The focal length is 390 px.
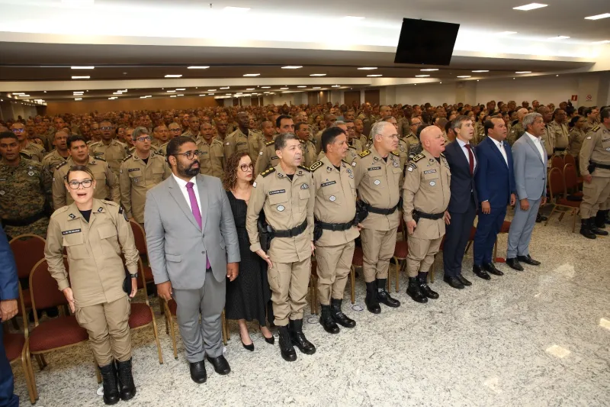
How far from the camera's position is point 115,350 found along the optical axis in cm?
266

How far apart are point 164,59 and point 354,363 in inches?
241

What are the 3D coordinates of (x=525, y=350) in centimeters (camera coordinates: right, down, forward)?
(170, 113, 299)

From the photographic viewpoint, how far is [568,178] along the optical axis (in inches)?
223

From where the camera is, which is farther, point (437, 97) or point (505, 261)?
point (437, 97)

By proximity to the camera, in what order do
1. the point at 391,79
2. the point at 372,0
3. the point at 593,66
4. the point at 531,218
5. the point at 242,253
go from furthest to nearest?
the point at 391,79, the point at 593,66, the point at 372,0, the point at 531,218, the point at 242,253

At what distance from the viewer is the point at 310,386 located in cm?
271

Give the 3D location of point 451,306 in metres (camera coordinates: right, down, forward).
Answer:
(1.40, 0.98, 3.70)

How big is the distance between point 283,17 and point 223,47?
1111 millimetres

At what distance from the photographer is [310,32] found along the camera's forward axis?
676 cm

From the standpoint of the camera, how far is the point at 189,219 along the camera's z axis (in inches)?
101

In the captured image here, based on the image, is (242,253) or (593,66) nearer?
(242,253)

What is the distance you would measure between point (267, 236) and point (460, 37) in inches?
321

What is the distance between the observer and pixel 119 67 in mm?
7668

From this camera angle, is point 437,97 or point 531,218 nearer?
point 531,218

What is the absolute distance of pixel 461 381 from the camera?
106 inches

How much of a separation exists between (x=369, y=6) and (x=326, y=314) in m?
4.59

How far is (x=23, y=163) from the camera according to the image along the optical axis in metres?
3.85

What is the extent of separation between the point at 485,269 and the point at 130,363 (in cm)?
369

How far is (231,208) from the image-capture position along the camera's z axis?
2.94m

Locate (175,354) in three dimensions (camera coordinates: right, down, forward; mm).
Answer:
(-1032, 1205, 3102)

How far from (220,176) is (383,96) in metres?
19.8

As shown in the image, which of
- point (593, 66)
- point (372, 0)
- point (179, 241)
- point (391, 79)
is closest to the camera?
point (179, 241)
